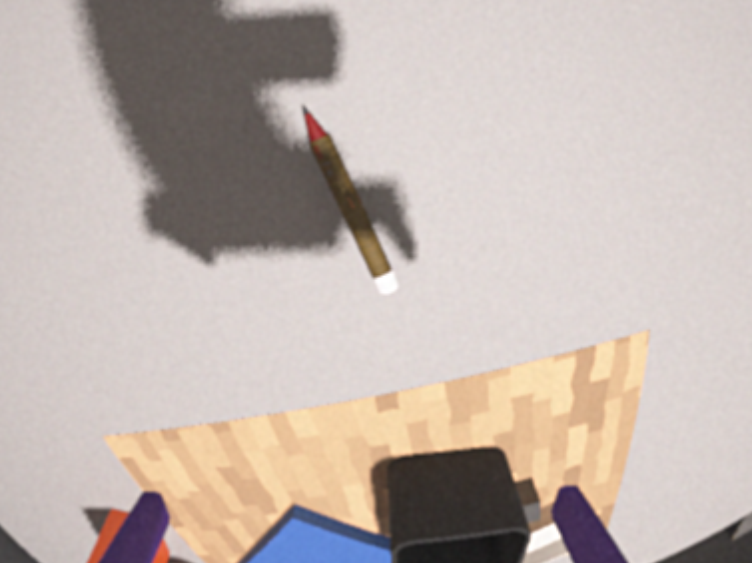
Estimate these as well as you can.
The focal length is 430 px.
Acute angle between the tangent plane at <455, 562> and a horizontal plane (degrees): 90
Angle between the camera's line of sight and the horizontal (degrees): 66
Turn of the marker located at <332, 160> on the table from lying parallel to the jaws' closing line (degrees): 67
